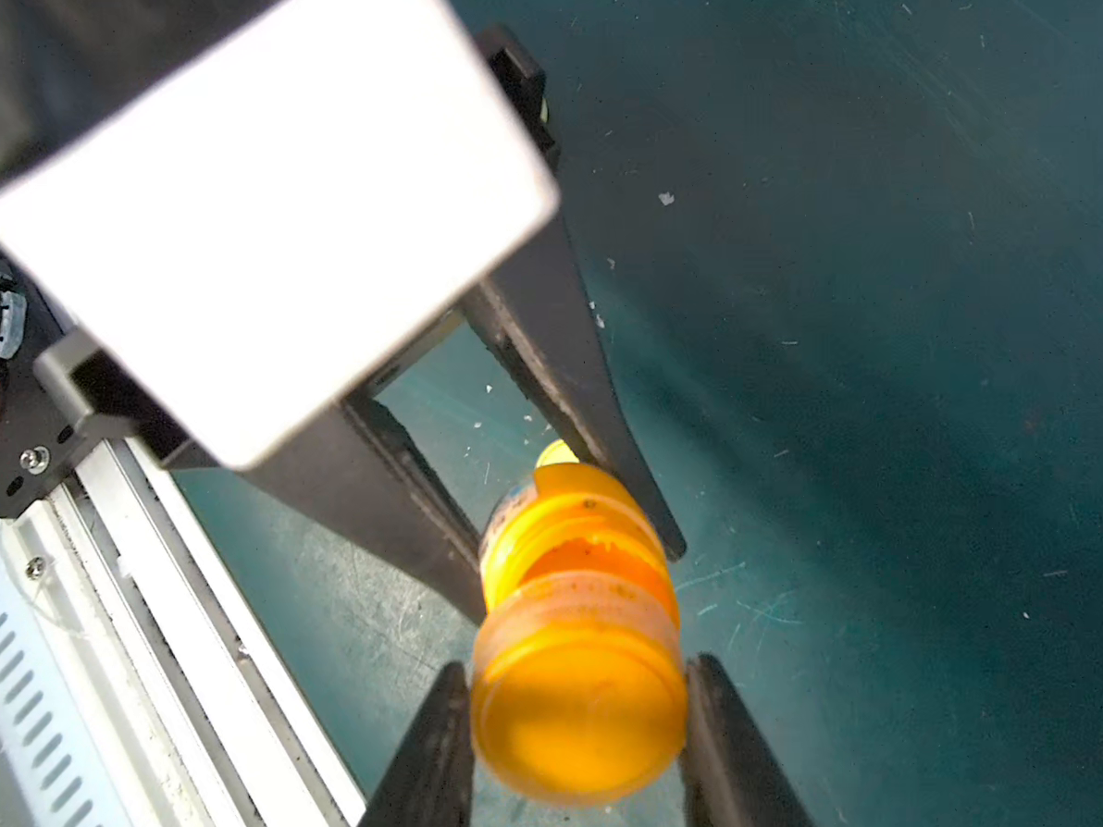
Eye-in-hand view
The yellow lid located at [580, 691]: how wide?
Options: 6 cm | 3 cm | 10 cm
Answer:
3 cm
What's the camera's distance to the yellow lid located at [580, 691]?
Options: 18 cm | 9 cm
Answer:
9 cm
